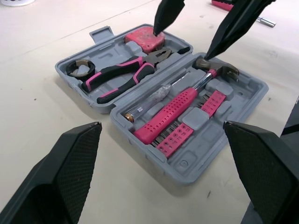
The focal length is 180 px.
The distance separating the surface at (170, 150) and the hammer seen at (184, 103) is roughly 66 mm.
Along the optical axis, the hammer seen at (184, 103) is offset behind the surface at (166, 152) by 38 mm.
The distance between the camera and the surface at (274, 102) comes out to 255 mm.
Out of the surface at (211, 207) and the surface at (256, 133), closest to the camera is the surface at (256, 133).
